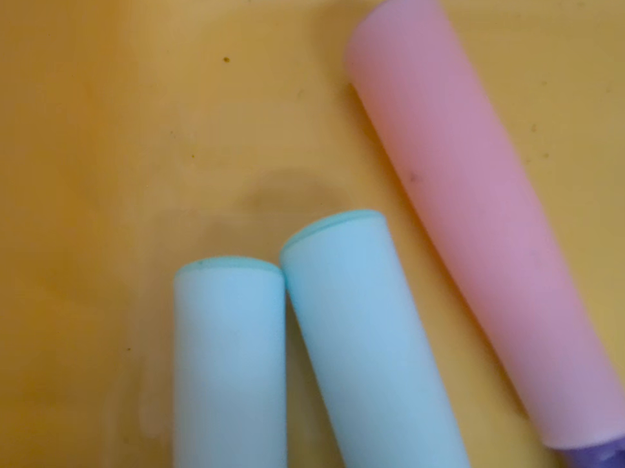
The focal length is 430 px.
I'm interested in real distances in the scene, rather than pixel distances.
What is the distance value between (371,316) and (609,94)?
92 mm

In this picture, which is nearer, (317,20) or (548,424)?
(548,424)

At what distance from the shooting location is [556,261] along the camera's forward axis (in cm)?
10.2

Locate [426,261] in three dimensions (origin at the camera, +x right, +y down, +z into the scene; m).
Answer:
(0.026, 0.007, 0.113)

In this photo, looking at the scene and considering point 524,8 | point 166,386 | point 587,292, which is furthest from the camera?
point 524,8

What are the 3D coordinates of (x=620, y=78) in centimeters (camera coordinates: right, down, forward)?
(7.6, -3.6, 13.0)

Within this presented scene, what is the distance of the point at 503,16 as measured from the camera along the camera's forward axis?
0.132 m

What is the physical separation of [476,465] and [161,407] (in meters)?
0.071

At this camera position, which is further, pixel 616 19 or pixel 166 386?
pixel 616 19

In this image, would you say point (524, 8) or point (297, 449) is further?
point (524, 8)

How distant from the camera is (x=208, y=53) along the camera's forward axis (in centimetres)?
11.8

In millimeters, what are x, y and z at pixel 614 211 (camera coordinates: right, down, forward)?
(70, -4, 120)

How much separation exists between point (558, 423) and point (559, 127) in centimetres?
6.8

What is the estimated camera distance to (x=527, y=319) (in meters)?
0.099

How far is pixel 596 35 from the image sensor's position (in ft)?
0.437

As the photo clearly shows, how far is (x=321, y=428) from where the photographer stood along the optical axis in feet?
0.312

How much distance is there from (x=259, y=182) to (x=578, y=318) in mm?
75

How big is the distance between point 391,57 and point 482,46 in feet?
0.121

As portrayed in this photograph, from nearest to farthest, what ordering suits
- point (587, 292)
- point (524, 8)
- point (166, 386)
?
point (166, 386) → point (587, 292) → point (524, 8)

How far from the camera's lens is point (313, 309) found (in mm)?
82

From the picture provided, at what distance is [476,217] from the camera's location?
0.101m

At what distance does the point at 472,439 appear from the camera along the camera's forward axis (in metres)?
0.102

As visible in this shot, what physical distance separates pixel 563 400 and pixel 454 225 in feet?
0.130
